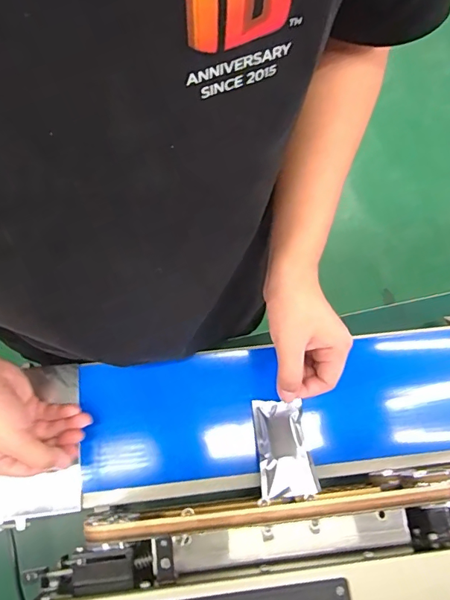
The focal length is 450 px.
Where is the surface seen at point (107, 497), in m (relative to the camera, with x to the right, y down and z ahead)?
(-0.122, 0.205, 0.466)

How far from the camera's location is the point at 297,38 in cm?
21.4

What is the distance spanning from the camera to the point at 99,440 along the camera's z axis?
0.494 metres

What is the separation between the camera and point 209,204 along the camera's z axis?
29.5cm

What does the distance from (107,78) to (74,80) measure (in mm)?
14

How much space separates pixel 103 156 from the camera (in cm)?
23.5

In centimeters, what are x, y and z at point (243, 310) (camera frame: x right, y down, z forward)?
(2.4, 1.3, 55.8)

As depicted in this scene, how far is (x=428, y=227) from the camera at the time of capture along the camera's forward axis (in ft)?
5.269

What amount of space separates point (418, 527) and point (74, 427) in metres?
0.341

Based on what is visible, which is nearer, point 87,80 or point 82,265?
point 87,80

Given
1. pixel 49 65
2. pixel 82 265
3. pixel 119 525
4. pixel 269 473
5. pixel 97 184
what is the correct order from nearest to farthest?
pixel 49 65 → pixel 97 184 → pixel 82 265 → pixel 119 525 → pixel 269 473

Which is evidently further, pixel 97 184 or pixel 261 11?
pixel 97 184

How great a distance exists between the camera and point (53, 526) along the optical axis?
25.16 inches

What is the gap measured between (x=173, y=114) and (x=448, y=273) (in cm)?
147.3

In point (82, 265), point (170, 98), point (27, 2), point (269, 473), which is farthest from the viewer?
point (269, 473)

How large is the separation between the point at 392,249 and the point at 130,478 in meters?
1.386

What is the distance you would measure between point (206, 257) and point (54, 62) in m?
0.185

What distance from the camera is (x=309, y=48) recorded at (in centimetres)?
22.6

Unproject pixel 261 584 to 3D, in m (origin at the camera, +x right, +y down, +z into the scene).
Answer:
(0.030, 0.229, 0.361)

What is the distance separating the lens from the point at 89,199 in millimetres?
258

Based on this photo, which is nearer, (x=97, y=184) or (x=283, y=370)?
(x=97, y=184)

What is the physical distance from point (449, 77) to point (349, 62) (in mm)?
1842

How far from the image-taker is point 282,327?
0.416m
